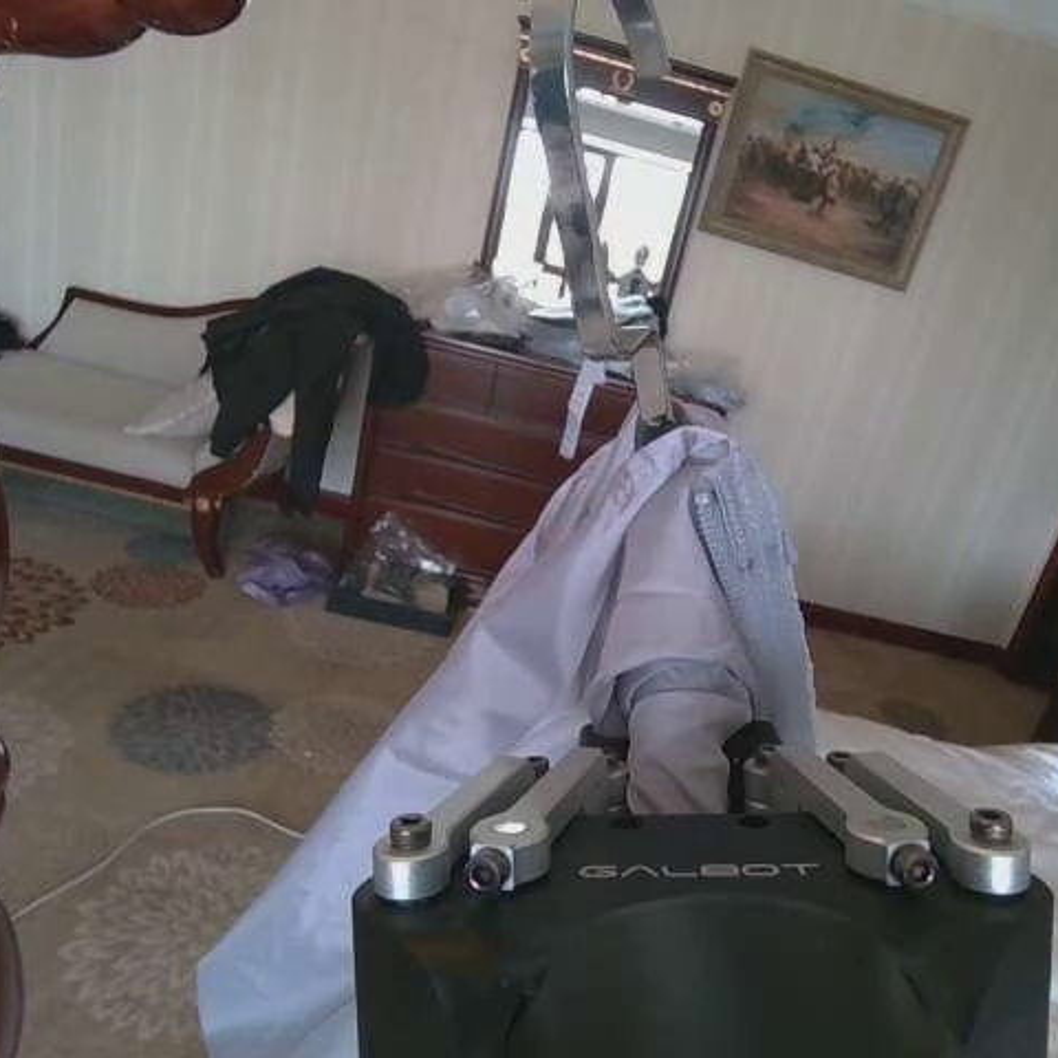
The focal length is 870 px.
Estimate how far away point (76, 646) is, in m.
2.258
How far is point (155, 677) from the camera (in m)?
2.223
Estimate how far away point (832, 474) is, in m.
3.512
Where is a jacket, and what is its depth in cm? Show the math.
Location: (281, 347)
Edge pixels: (221, 456), (380, 291)
Size in the image = sqrt((380 - 221)^2 + (456 - 291)^2) = 229 px
True size ≈ 70.1 cm
Distance from the camera = focal length * true size / size in the image = 870 * 70.1 / 229 = 266.3 cm
